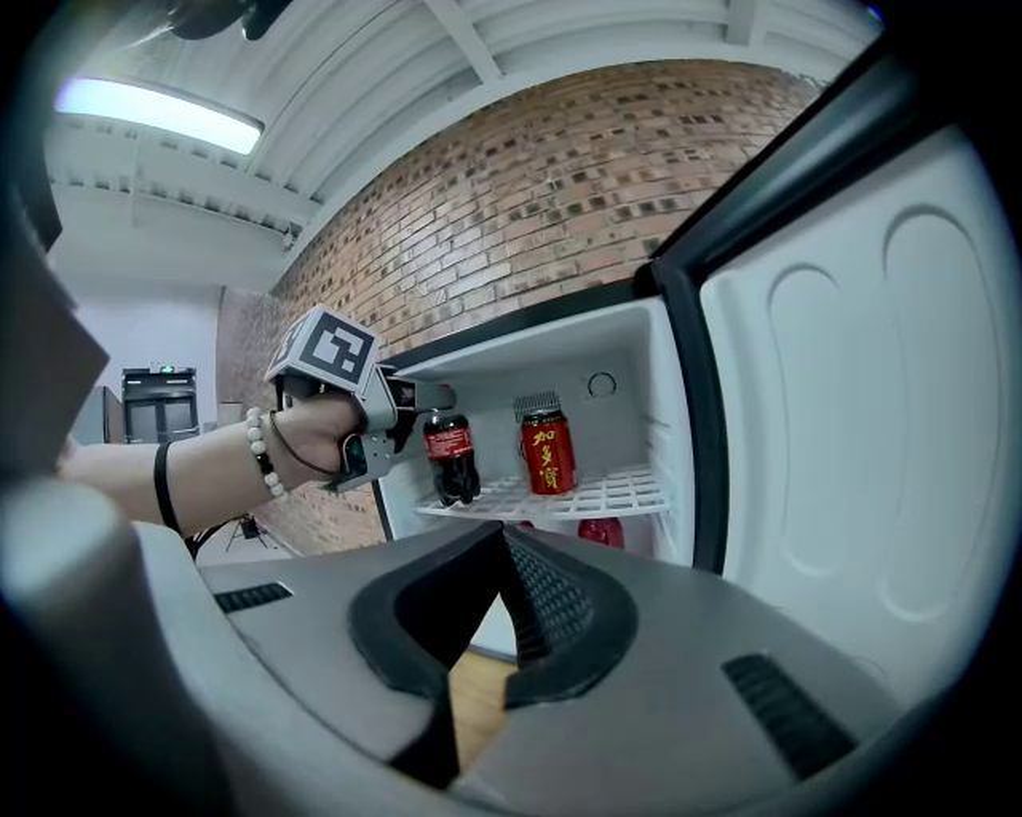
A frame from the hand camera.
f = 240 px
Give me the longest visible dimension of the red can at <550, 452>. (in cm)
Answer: 11.4
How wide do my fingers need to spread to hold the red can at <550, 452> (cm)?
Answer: 6.4
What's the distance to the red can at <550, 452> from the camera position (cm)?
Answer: 29.7
